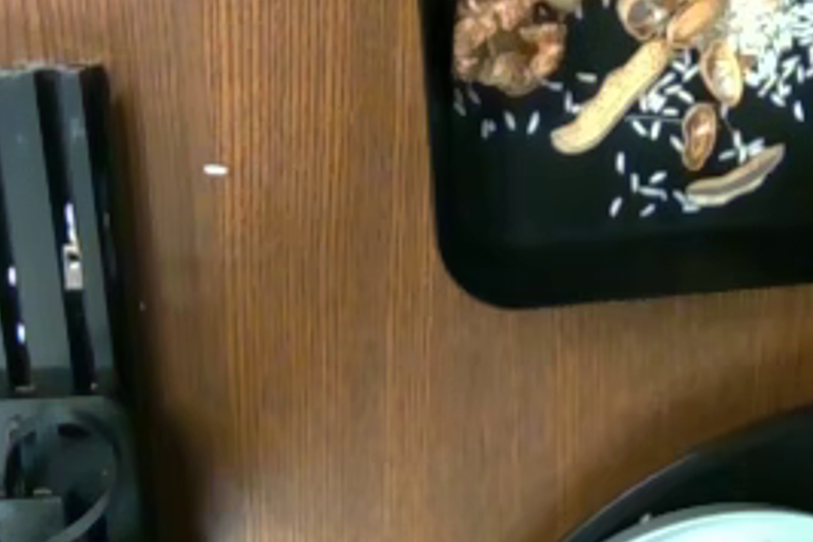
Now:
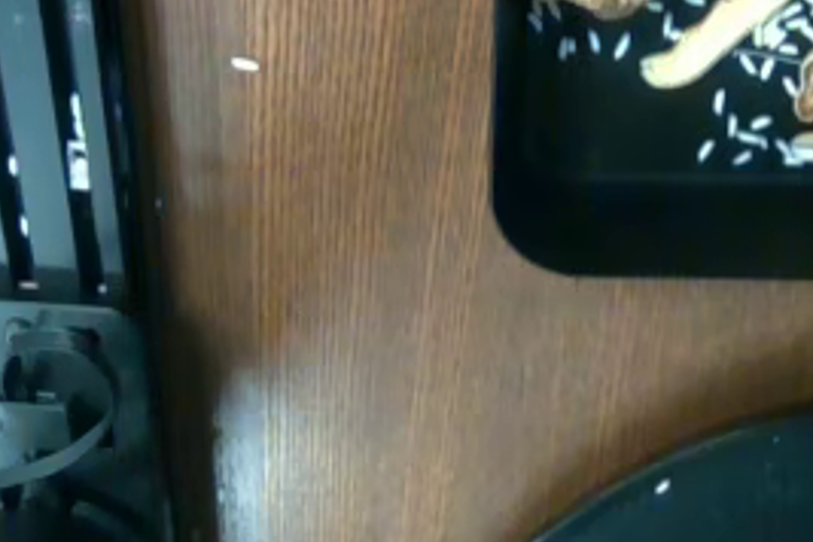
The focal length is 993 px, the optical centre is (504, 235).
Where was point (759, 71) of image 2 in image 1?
[649, 132]
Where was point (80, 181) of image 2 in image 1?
[74, 281]
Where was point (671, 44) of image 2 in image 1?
[573, 116]
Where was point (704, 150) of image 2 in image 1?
[615, 207]
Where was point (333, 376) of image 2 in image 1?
[309, 461]
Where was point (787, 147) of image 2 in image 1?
[683, 196]
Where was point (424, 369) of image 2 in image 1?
[393, 444]
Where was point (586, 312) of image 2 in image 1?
[533, 368]
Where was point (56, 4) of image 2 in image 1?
[54, 123]
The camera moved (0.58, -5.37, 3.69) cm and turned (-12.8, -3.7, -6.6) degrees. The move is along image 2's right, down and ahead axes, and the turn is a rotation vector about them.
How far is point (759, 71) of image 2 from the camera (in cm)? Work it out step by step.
Same point in image 1: (649, 132)
Lens distortion: small
With the camera's turn undone = (649, 132) rotated by (12.8, 3.7, 6.6) degrees = (749, -81)
Disparity in y = -81 - 71 = -152 px
Pixels from centre = -81 - 235 = -316 px
Depth = (focal length * move down - pixels from centre * move ahead) / disparity = (993 * (-5.37) - (-316) * 3.69) / (-152) = (-5332.41 - (-1166.04)) / (-152) = -4166.37 / (-152) = 27.4 cm
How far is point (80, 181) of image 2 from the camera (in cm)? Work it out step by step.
Same point in image 1: (74, 281)
Lens distortion: small
With the camera's turn undone = (74, 281) rotated by (12.8, 3.7, 6.6) degrees = (151, 13)
Disparity in y = 13 - 181 = -168 px
Pixels from centre = 13 - 235 = -222 px
Depth = (focal length * move down - pixels from centre * move ahead) / disparity = (993 * (-5.37) - (-222) * 3.69) / (-168) = (-5332.41 - (-819.18)) / (-168) = -4513.23 / (-168) = 26.9 cm
